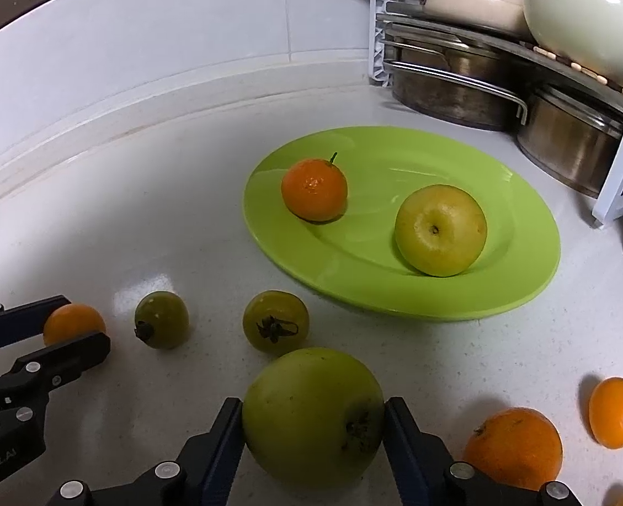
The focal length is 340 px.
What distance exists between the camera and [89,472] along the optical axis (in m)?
0.107

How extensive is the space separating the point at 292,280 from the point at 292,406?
0.340 ft

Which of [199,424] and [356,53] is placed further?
[356,53]

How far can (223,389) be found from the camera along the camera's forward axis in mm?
141

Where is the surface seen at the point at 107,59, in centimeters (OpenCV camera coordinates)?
(-26.8, -27.5, 34.4)

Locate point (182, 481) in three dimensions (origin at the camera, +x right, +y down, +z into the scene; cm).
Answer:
(-3.1, 5.3, 6.3)

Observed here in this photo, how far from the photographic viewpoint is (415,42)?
13.33 inches

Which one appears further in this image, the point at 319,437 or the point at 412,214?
the point at 412,214

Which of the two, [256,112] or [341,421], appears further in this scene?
[256,112]

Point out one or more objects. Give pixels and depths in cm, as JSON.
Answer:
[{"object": "yellow-green apple", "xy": [440, 230], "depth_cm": 15.6}, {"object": "large green apple", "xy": [313, 415], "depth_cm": 8.7}, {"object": "green plate", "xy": [519, 264], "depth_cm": 17.4}, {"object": "tangerine", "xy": [313, 188], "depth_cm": 19.8}]

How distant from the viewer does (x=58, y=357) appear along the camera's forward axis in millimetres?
114

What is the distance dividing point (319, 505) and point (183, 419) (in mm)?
70

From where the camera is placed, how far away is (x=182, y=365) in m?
0.150

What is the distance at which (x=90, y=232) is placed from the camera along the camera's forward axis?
0.795ft

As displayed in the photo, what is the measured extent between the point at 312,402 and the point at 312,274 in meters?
0.083

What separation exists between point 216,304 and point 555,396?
187 millimetres

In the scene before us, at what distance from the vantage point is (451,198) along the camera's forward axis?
0.157 meters

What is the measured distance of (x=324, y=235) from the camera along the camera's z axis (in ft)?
0.681
